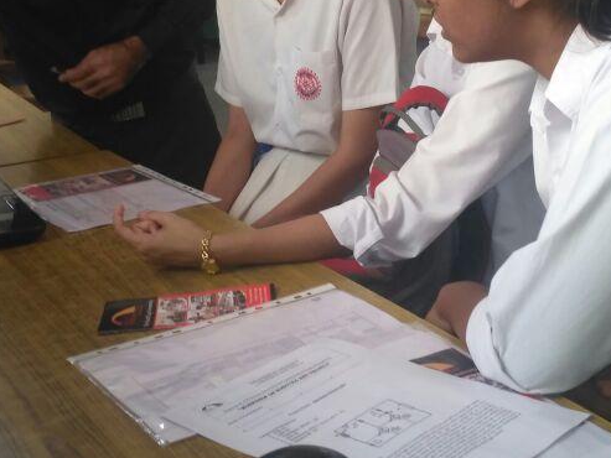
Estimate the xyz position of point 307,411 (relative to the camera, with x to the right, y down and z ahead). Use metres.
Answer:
(0.00, 0.16, 1.03)

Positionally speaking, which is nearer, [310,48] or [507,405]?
[507,405]

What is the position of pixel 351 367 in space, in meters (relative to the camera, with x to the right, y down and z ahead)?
(0.05, 0.13, 1.11)

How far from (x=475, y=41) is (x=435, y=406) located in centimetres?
42

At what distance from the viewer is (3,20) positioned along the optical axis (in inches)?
95.9

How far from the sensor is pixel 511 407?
3.34 ft

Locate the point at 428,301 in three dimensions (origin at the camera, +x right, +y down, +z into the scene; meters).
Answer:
(0.18, 0.10, 1.64)

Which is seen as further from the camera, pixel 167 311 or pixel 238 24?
pixel 238 24

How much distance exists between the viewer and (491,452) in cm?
94

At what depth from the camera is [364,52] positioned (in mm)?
1913

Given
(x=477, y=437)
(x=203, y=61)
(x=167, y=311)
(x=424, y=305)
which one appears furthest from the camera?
(x=203, y=61)

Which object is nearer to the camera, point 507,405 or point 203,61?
point 507,405

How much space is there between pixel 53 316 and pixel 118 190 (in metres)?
0.54

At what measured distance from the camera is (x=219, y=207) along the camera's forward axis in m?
1.71

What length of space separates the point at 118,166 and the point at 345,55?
1.48 feet

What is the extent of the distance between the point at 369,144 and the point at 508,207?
387 mm

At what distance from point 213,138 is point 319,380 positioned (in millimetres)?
1582

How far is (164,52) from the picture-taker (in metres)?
2.46

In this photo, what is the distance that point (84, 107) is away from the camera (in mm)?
2451

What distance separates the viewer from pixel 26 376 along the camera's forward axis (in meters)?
1.17

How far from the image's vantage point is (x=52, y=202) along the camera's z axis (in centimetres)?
180

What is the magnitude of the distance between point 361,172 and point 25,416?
0.98m

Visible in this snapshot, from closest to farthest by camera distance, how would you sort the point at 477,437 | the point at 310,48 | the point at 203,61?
the point at 477,437 → the point at 310,48 → the point at 203,61
